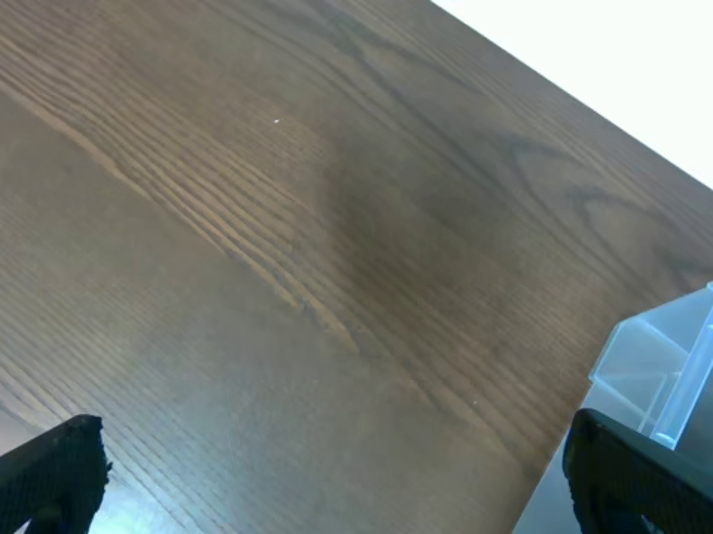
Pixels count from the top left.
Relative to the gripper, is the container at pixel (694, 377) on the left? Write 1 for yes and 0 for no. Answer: 0
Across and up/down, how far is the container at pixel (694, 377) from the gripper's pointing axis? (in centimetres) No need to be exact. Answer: 22 cm right and 11 cm down.
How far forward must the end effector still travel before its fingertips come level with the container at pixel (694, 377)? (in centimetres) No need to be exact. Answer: About 16 cm.
